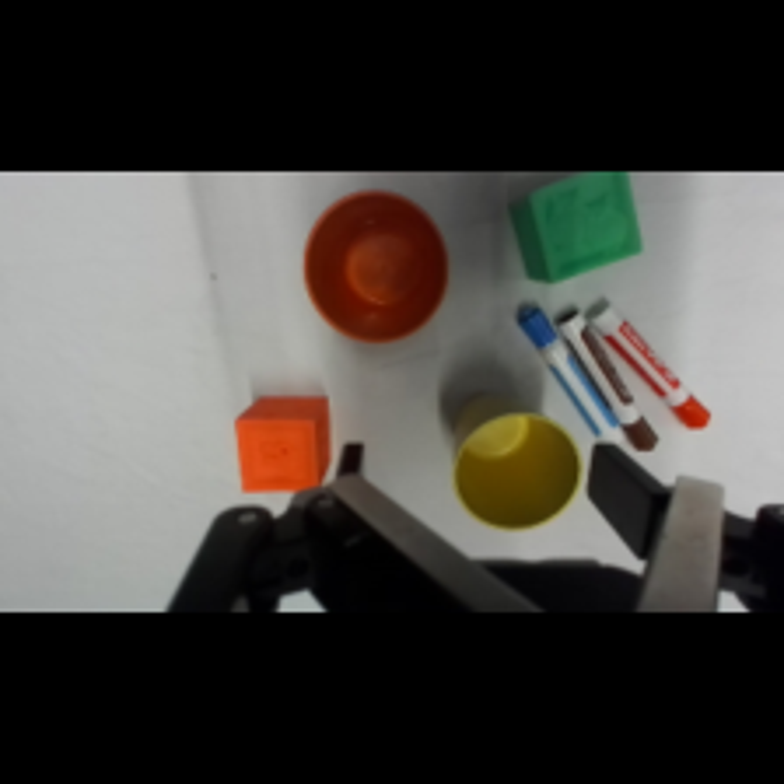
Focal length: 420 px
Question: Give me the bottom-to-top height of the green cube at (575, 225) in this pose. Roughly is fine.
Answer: It stands 5cm high.

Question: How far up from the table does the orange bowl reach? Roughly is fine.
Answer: Its top is 7cm up.

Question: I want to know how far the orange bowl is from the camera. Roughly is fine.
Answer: 31cm from the camera.

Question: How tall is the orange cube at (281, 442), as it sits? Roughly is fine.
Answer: I'd say 5cm.

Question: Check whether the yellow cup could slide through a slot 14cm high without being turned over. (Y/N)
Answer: Y

